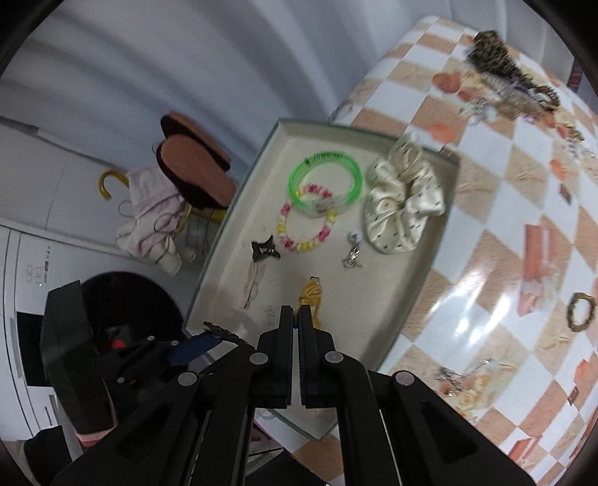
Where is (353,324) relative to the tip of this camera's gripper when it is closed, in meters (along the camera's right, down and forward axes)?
(0.055, 0.029, 0.074)

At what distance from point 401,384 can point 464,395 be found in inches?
7.02

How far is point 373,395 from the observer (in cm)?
5.8

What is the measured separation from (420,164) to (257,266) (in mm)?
197

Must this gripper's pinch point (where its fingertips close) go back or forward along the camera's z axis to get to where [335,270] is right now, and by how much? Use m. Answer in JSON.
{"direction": "forward", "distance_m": 0.089}

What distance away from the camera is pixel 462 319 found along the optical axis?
0.534 feet

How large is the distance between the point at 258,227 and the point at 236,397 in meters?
0.224

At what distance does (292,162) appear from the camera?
264 millimetres

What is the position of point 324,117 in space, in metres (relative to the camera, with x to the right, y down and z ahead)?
(0.075, -0.330, 0.479)

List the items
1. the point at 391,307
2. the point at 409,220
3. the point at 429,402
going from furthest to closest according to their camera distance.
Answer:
the point at 391,307, the point at 409,220, the point at 429,402

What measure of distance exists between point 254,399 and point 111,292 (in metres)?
0.712

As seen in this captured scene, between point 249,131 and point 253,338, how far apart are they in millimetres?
475

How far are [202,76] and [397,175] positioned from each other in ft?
1.360

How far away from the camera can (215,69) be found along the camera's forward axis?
0.325 metres

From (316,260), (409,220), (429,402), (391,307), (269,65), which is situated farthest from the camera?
(269,65)

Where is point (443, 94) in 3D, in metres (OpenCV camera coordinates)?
(0.194, -0.207, 0.193)

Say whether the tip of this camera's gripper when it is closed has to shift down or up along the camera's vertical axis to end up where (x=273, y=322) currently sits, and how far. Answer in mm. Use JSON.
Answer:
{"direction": "down", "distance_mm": 36}

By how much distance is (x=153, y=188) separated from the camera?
19.40 inches

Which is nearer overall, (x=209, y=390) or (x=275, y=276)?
(x=209, y=390)

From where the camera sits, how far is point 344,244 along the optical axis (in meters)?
0.219

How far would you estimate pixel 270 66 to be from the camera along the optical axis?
35.8cm

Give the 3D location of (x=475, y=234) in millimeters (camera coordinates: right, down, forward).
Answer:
(175, -20, 169)

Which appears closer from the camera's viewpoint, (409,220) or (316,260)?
(409,220)

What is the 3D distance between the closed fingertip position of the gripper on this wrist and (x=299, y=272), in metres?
0.107

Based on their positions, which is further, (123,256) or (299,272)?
(123,256)

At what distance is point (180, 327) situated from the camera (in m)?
0.729

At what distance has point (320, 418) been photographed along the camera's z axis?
19.8 cm
